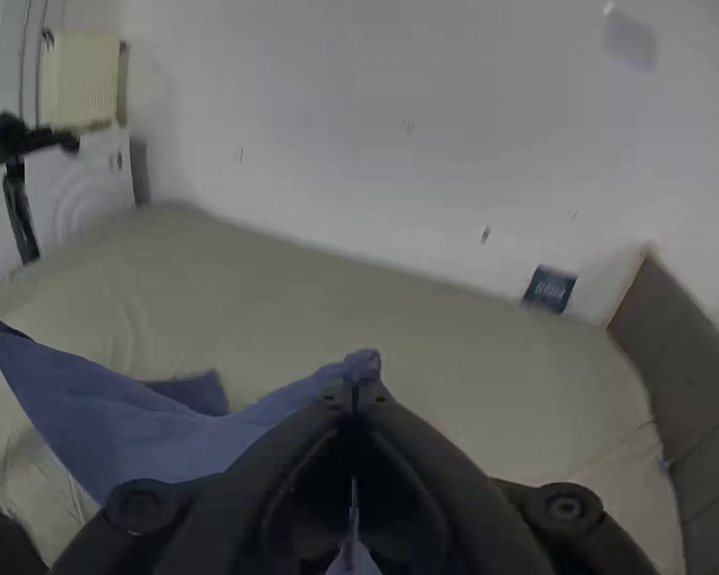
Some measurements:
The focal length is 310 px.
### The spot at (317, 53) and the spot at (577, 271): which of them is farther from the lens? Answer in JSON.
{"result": "spot at (577, 271)"}

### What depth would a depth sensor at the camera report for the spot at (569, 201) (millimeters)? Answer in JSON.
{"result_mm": 820}

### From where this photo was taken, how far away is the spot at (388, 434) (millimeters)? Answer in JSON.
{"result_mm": 79}

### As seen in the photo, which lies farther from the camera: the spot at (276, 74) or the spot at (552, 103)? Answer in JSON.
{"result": "spot at (276, 74)"}

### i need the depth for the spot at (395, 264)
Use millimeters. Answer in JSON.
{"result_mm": 1108}

